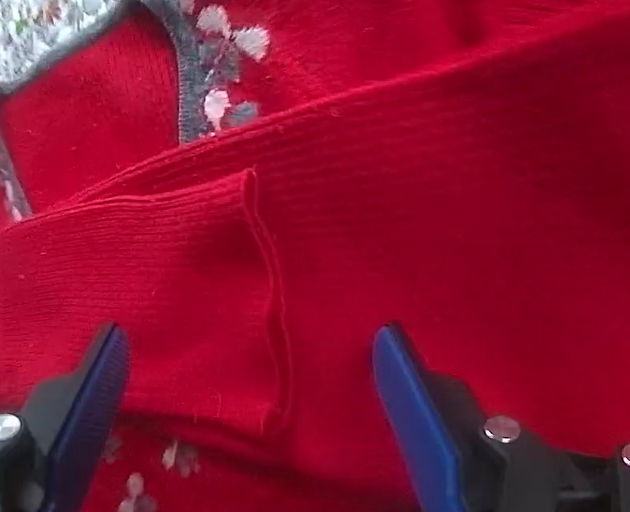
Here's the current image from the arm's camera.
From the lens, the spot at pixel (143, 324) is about 18.8 cm away.
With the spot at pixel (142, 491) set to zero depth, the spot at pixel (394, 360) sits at -10.1 cm.
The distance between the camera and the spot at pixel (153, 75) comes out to 17.5 cm.
